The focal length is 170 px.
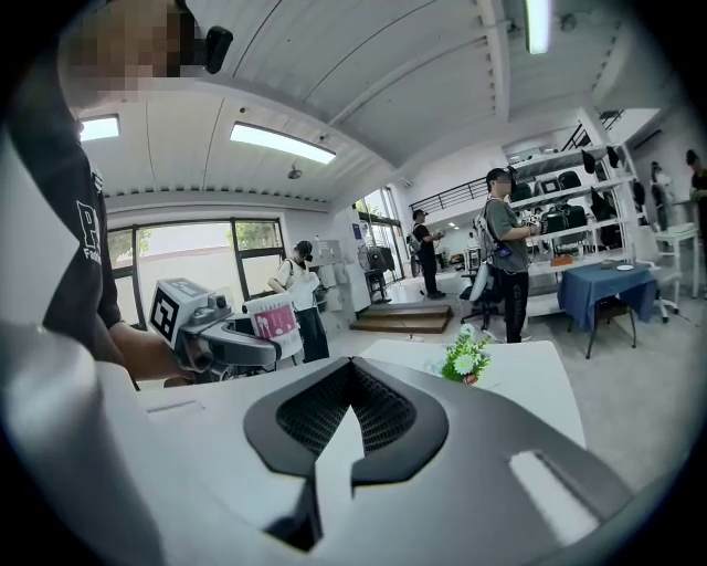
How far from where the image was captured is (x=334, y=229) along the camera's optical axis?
398.1cm

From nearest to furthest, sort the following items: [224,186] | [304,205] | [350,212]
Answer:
[224,186]
[304,205]
[350,212]

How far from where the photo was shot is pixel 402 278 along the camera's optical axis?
5.529 meters

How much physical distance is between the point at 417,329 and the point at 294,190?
3.240m

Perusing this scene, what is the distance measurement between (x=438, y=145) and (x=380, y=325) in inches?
124.03

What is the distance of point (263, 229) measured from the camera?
298.3cm

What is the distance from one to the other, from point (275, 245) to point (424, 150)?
321.5cm

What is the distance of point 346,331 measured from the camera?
324.0 centimetres

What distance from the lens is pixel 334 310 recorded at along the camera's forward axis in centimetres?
302.0

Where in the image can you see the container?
[273,322]

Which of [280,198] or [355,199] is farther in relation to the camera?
[355,199]

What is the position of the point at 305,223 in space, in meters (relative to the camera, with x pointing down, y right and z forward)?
(-1.120, -1.056, 3.398)

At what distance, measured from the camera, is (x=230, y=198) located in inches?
87.09

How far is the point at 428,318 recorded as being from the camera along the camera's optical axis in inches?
96.44

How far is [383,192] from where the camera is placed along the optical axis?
5453mm

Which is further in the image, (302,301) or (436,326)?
(436,326)

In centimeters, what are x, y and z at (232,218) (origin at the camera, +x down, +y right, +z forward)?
(-103.7, -218.8, 250.9)

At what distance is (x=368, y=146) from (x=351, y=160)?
1.646 ft
